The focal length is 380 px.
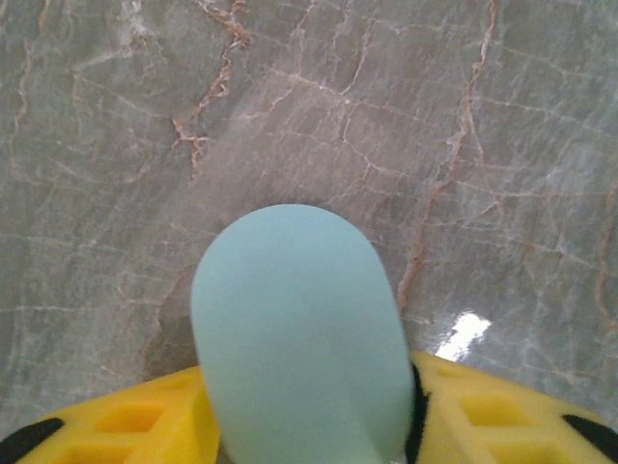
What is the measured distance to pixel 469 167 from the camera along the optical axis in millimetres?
103

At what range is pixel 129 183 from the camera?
96 millimetres

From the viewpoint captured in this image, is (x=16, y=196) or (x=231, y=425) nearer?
(x=231, y=425)

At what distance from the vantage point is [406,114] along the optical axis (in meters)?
0.10

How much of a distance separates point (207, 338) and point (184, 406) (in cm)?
1.2

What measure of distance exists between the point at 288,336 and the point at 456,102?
0.08 m

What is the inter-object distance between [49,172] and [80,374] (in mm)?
51

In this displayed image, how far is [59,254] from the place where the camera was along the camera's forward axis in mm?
94

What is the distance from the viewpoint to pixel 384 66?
0.332 feet

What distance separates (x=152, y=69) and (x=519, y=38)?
0.10 meters

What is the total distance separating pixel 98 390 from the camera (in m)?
0.09

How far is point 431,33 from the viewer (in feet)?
0.34

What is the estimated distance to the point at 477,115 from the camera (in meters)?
0.10

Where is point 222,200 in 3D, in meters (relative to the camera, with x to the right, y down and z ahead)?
(-0.021, -0.008, 0.097)

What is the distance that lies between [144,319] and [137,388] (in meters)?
0.02

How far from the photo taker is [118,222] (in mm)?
95

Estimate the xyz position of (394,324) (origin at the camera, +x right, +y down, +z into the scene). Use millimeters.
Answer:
(18, 18, 75)

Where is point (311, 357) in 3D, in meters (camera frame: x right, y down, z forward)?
(0.001, 0.023, 0.071)

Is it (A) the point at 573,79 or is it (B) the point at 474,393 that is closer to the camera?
(B) the point at 474,393

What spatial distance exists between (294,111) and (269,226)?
0.04 meters

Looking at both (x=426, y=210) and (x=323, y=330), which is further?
(x=426, y=210)
